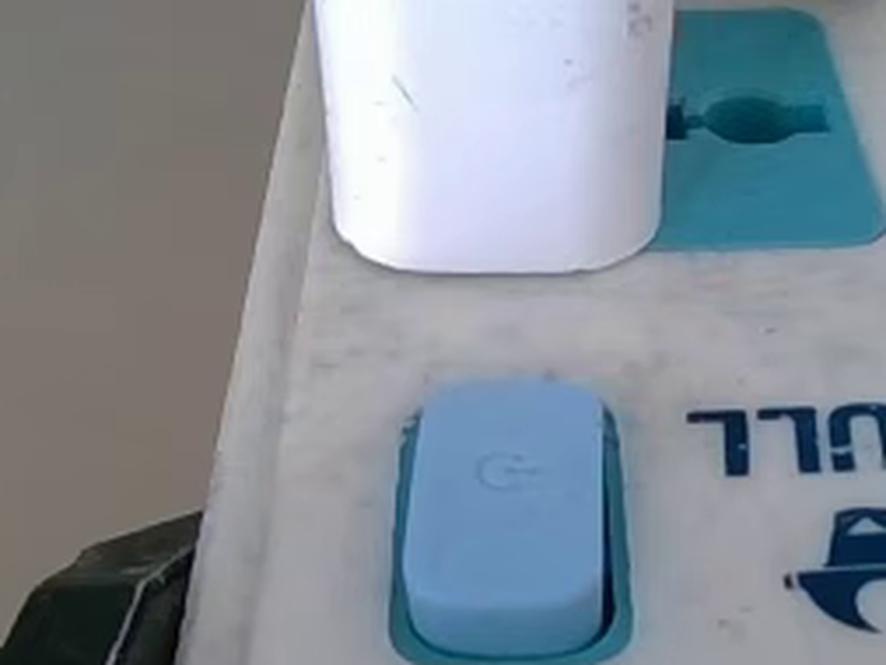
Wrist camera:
**Width of the blue switch please.**
Approx. 12mm.

